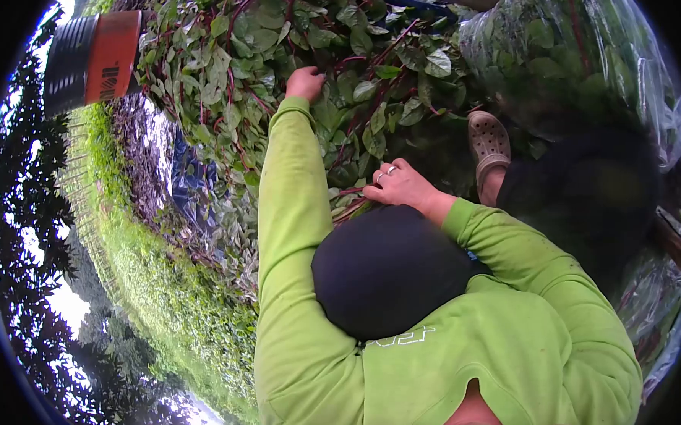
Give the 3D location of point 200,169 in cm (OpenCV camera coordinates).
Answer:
(-72.5, -22.3, 103.9)

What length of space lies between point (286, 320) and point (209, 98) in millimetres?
492

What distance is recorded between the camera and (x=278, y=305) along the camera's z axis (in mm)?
219

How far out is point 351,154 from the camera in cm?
54.3

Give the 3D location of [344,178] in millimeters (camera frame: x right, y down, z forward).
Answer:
(10, -84, 566)

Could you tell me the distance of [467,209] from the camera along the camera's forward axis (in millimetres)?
322

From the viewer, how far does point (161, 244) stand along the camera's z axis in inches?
117.49

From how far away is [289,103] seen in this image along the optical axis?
362 mm

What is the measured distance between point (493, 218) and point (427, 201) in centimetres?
11.7

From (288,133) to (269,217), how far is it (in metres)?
0.13

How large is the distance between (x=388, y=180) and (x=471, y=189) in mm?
288

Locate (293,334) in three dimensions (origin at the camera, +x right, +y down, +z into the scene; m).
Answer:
(-0.045, 0.116, 0.197)

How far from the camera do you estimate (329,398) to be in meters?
0.15

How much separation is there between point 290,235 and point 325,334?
122 millimetres

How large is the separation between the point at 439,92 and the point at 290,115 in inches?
14.61

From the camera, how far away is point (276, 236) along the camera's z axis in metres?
0.27

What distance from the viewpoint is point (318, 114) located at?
0.48m

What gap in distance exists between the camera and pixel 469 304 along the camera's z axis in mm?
207
